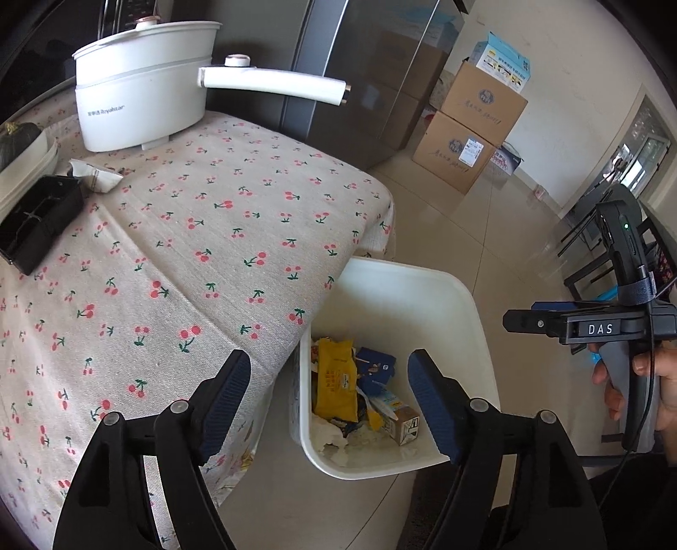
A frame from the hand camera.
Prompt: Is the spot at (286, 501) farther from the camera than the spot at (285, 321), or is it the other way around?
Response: The spot at (286, 501).

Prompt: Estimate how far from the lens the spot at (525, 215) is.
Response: Roughly 55.0 inches.

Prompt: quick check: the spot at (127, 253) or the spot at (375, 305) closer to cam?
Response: The spot at (127, 253).

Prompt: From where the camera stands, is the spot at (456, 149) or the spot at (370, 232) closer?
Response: The spot at (370, 232).

